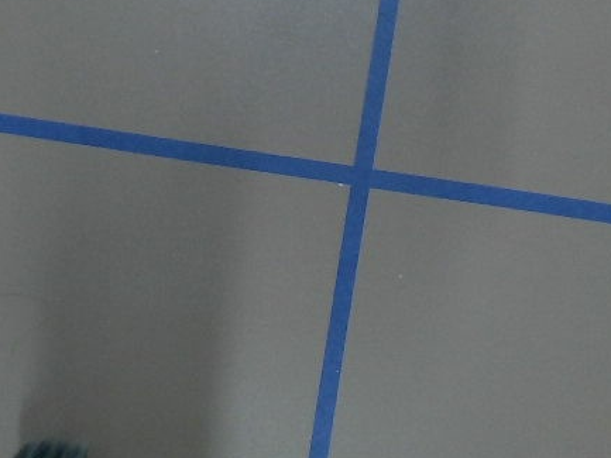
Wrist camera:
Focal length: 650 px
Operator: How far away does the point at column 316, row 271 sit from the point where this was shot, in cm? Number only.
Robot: 33.9
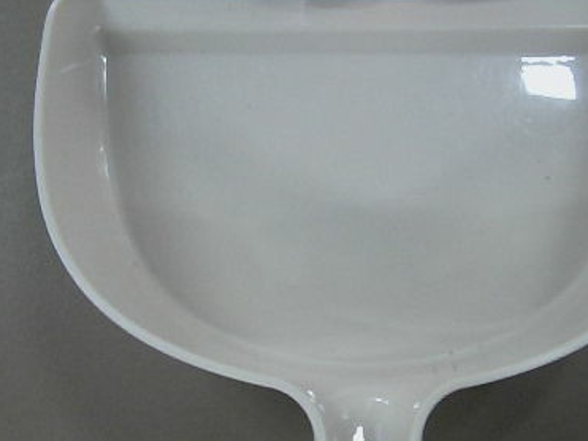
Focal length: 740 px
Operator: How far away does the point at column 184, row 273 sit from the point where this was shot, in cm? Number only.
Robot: 28.2
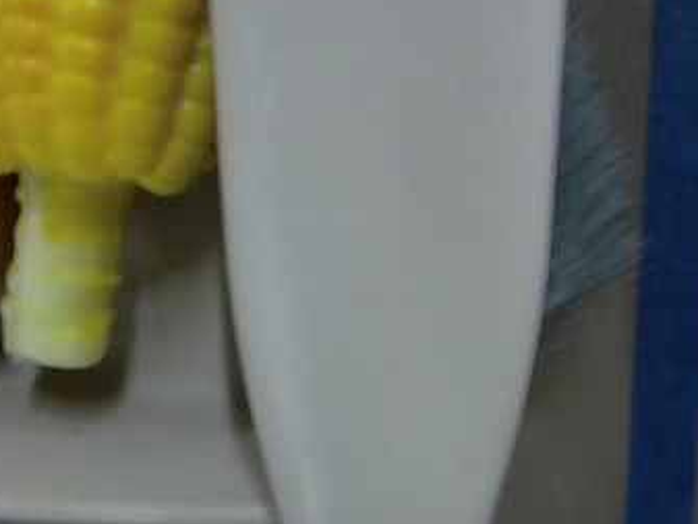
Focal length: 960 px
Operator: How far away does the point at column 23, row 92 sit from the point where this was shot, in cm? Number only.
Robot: 12.6
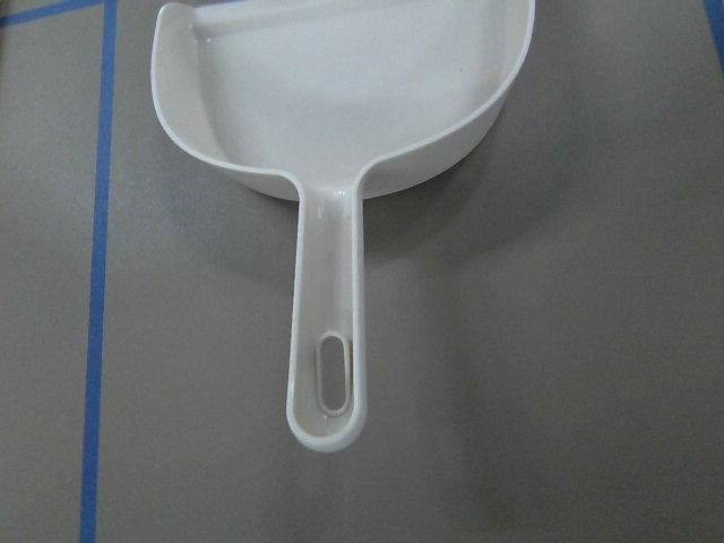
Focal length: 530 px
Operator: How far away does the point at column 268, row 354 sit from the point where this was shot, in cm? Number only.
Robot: 30.7
